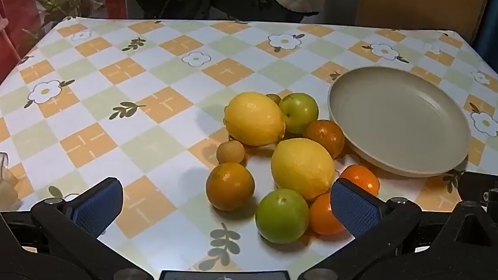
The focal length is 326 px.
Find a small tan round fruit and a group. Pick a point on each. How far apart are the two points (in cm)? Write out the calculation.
Small tan round fruit: at (230, 152), depth: about 32.2 cm
Group: at (230, 186), depth: about 26.9 cm
Offset across the image: about 2.2 cm
Depth offset = 32.2 - 26.9 = 5.3 cm
Distance = sqrt(offset across the image^2 + depth offset^2) = sqrt(2.2^2 + 5.3^2) = 5.7 cm
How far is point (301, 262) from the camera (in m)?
0.250
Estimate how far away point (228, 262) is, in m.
0.252
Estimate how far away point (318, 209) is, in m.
0.262
